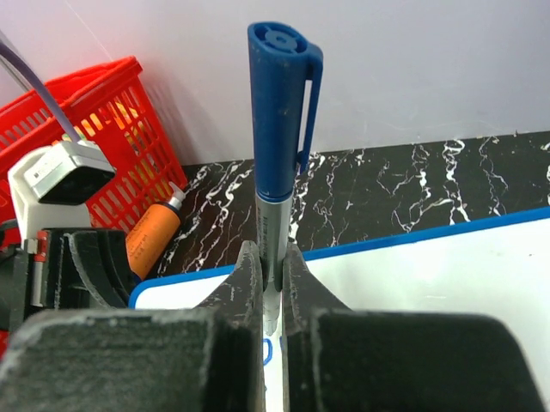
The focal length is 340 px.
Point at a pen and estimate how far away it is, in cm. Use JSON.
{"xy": [285, 60], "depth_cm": 6.0}
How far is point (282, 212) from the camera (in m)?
0.096
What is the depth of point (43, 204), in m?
0.226
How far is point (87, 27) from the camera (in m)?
0.546
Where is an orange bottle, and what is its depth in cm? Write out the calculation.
Pixel: (149, 236)
Endpoints: (140, 219), (170, 239)
Size in the image = √((170 - 140)² + (239 - 219)²) = 36 px
True size ≈ 5.5 cm
Depth = focal length × true size / size in the image = 340 × 5.5 / 36 = 51.9 cm
